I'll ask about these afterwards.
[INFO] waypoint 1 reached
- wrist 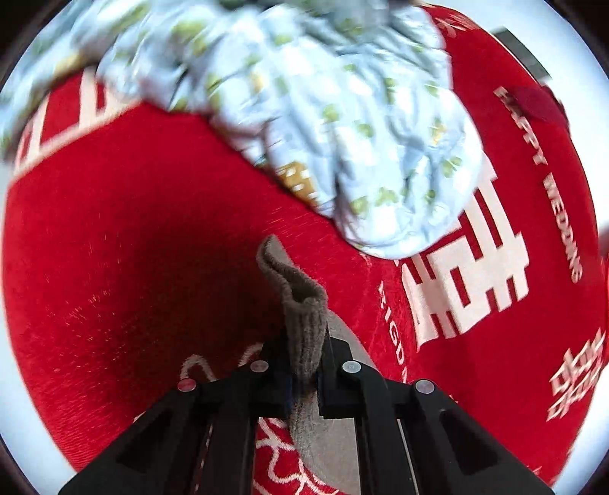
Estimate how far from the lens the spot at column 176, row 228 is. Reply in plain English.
It's about 99 mm away.
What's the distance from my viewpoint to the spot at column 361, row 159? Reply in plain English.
The depth is 185 mm.
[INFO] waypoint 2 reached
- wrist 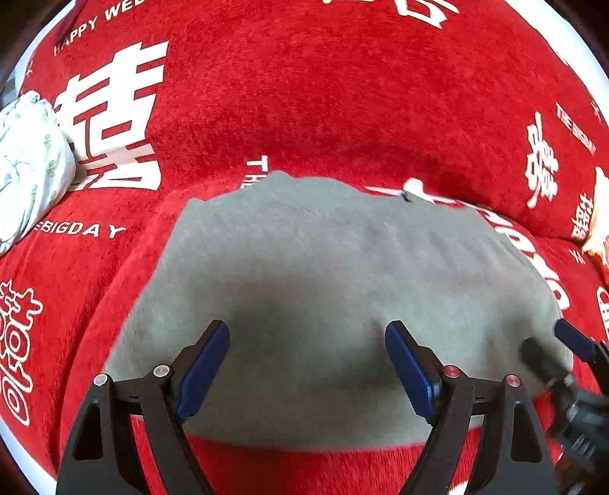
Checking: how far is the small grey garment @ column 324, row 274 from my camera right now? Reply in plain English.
It's roughly 191 mm from the lens.
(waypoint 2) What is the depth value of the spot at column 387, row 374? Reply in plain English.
I'd estimate 137 mm.
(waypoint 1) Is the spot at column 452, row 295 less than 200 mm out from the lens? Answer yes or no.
No.
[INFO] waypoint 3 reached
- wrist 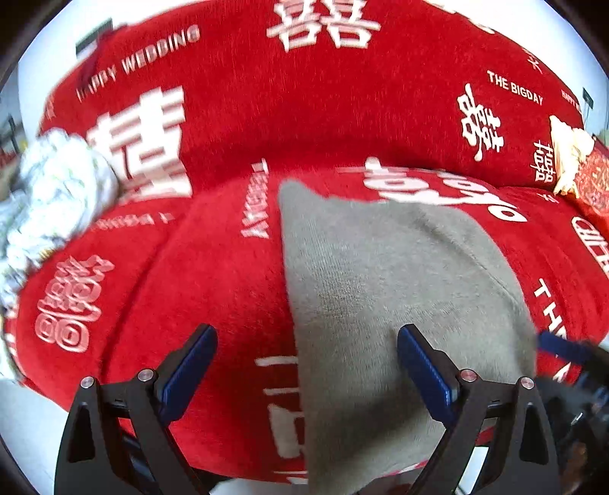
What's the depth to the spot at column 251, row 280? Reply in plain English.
Close to 236 mm.
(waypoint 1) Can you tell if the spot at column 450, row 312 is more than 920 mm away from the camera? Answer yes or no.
No.
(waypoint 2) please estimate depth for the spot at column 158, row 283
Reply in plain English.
Roughly 161 mm from the viewpoint.
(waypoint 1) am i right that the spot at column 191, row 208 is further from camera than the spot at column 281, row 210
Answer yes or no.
No.
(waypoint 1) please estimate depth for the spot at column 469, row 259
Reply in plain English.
348 mm, roughly.
